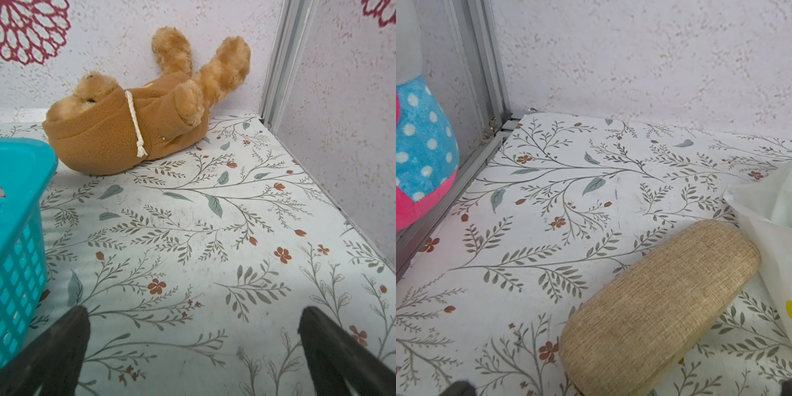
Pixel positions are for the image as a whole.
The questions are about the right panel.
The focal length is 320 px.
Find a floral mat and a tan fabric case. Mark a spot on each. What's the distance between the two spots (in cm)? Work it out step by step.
Floral mat: at (547, 230), depth ≈ 27.1 cm
Tan fabric case: at (658, 313), depth ≈ 18.2 cm
Difference across the image ≈ 9.6 cm
Depth difference = 27.1 − 18.2 = 8.9 cm
Distance = √(difference across the image² + depth difference²) = √(9.6² + 8.9²) = 13.1 cm
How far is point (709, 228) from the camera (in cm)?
23.4
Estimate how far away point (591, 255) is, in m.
0.25
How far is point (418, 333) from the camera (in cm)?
20.5
